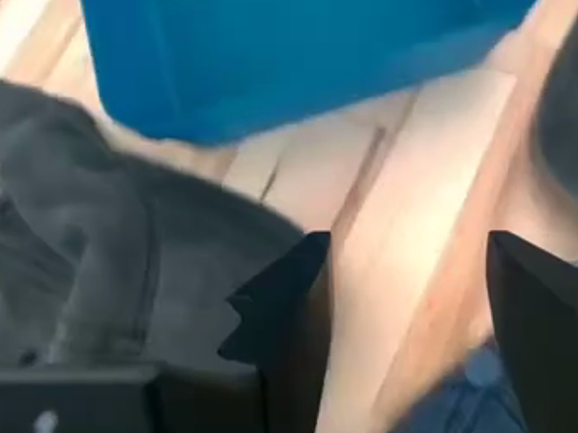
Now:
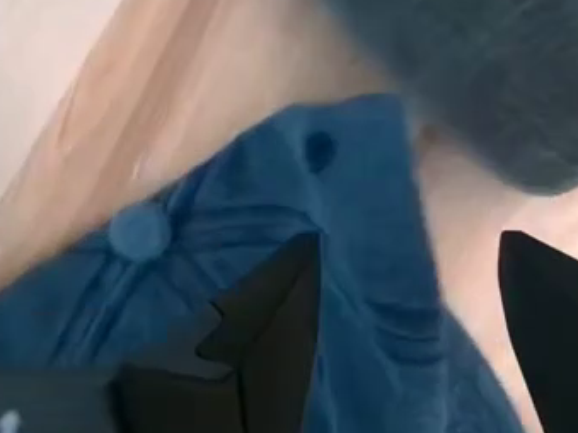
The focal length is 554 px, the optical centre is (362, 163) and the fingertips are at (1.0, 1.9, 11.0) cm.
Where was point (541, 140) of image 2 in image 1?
out of view
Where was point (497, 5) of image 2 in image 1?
out of view
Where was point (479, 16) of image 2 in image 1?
out of view
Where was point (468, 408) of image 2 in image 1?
out of view
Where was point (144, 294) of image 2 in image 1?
[487, 414]
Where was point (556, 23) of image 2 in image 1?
out of view
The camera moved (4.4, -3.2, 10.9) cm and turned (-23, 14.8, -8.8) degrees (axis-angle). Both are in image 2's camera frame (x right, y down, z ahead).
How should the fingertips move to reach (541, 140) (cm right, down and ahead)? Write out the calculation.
Same point in image 1: out of view, so can't triangulate
Estimated depth ≈ 14.8 cm
Right of the camera = (x - centre x) × depth / focal length = (541 - 362) × 14.8 / 554 = 4.8 cm
Down from the camera = (y - centre y) × depth / focal length = (140 - 163) × 14.8 / 554 = -0.6 cm
Offset = (right, down, depth) - fingertips = (4.8, -0.6, 14.8) - (1.0, 1.9, 11.0) = (3.8, -2.5, 3.8) cm
Between the fingers? no
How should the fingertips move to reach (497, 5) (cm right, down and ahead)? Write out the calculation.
Same point in image 1: out of view, so can't triangulate
Estimated depth ≈ 13.1 cm
Right of the camera = (x - centre x) × depth / focal length = (497 - 362) × 13.1 / 554 = 3.2 cm
Down from the camera = (y - centre y) × depth / focal length = (5 - 163) × 13.1 / 554 = -3.7 cm
Offset = (right, down, depth) - fingertips = (3.2, -3.7, 13.1) - (1.0, 1.9, 11.0) = (2.2, -5.6, 2.1) cm
Between the fingers? no
